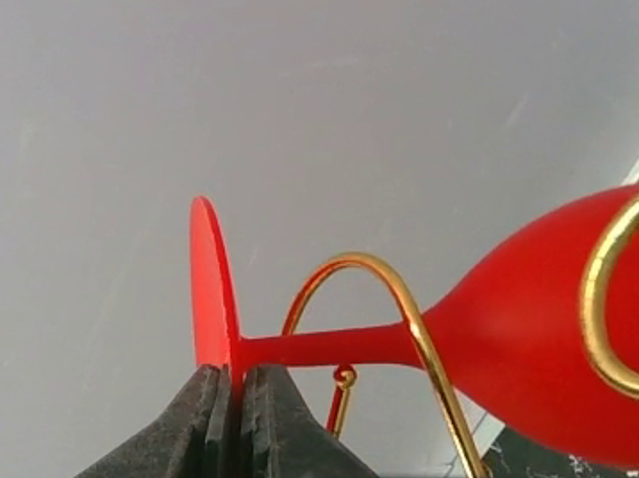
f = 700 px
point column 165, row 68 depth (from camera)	335 millimetres
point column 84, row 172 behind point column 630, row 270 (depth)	178 millimetres
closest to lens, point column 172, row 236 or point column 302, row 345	point column 302, row 345
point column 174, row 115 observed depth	347 millimetres
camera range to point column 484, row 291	178 millimetres
